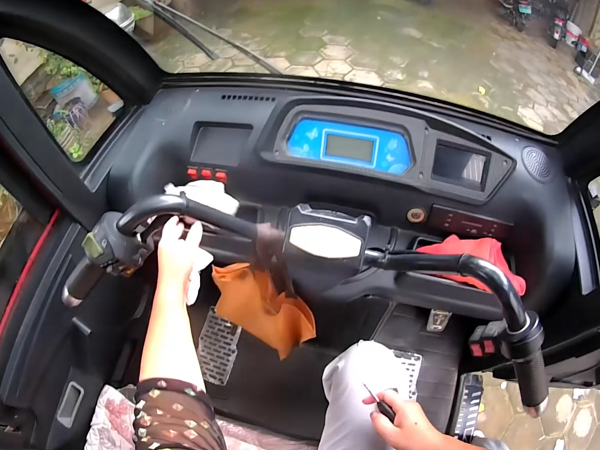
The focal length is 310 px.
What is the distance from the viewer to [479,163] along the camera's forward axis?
1.595ft

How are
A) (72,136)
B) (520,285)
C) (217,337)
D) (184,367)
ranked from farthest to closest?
(72,136) → (217,337) → (520,285) → (184,367)

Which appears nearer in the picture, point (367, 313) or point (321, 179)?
point (321, 179)

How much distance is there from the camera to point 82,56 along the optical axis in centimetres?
41.9

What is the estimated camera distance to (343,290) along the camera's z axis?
543 mm

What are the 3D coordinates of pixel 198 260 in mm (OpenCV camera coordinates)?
(-146, 52, 431)

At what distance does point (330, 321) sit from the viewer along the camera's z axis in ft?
2.37

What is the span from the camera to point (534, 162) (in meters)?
0.47

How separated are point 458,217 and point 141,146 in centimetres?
63.0

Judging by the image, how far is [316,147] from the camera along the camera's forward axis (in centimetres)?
54.0

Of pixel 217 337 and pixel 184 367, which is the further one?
pixel 217 337

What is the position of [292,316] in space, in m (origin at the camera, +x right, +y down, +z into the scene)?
(-0.012, 0.173, 0.575)

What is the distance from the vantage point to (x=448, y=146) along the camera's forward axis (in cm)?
48.7

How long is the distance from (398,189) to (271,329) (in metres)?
0.35

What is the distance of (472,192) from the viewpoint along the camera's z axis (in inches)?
19.41

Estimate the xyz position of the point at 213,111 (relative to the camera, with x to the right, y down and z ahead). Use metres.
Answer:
(-0.171, -0.230, 0.579)

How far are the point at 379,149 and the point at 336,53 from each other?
2102mm

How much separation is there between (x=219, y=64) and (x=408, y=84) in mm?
1527

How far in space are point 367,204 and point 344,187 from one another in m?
0.06

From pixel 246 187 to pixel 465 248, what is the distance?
429 millimetres

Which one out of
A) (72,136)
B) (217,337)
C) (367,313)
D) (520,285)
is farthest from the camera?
(72,136)

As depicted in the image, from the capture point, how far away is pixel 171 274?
38.9 cm

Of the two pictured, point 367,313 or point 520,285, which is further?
point 367,313
